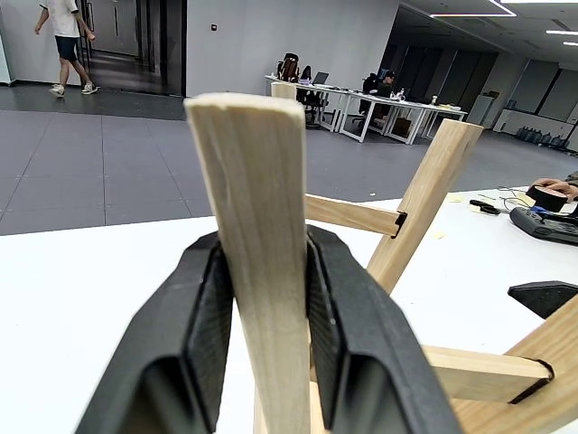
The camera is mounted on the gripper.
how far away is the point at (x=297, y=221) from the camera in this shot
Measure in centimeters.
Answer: about 7.1 cm
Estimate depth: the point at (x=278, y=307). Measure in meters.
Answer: about 0.084 m
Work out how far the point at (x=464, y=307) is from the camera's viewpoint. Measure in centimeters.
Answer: about 39.9 cm
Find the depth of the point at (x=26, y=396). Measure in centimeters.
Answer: about 20.9 cm
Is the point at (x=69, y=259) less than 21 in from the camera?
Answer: yes
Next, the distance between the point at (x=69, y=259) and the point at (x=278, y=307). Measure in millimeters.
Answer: about 374 mm
